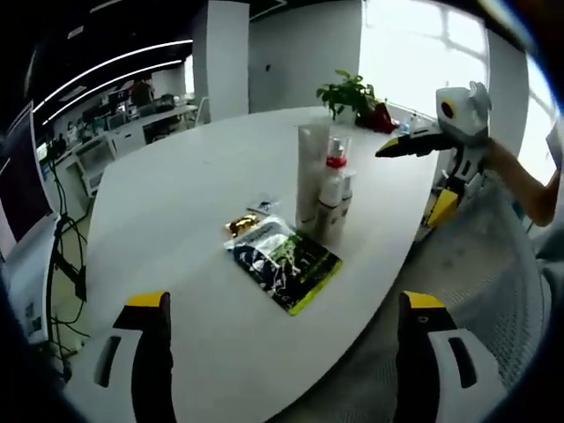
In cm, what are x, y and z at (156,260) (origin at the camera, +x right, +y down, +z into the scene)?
(-22.9, 8.6, 26.3)

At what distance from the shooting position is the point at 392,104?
1823 millimetres

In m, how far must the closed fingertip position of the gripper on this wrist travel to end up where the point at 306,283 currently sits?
0.141

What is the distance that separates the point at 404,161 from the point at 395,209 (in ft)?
1.284

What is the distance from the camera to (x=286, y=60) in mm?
2362

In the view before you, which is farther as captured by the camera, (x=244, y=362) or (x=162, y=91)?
(x=162, y=91)

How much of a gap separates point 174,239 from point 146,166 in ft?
1.574

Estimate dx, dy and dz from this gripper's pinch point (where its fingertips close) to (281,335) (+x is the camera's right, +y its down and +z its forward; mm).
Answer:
(-3, 102, 69)

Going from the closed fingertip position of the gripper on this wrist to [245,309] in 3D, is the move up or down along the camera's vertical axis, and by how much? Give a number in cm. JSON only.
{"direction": "down", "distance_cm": 8.0}

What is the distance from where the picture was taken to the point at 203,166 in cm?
53.3

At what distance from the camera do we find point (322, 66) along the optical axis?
2.116m

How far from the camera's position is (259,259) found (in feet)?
0.918

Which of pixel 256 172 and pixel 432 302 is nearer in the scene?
pixel 432 302

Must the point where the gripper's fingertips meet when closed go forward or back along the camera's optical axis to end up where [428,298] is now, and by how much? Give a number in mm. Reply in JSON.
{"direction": "back", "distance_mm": 43}

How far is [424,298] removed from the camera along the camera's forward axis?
0.082 metres

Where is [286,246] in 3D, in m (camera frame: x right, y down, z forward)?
(0.001, 0.057, 0.302)

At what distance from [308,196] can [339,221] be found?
0.070 meters

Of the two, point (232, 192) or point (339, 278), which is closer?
point (339, 278)

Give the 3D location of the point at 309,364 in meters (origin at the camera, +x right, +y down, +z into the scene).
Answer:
(0.028, 0.179, 0.163)

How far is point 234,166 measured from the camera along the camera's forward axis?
526 mm

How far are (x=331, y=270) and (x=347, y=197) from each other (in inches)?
4.43

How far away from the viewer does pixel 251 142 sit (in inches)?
27.30

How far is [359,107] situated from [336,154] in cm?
91.5

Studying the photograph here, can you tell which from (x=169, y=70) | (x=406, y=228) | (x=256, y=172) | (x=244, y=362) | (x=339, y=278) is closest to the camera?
(x=244, y=362)

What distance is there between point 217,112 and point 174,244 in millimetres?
2838

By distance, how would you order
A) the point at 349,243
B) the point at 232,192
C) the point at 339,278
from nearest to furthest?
the point at 339,278 < the point at 349,243 < the point at 232,192

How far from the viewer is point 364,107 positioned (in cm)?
90.3
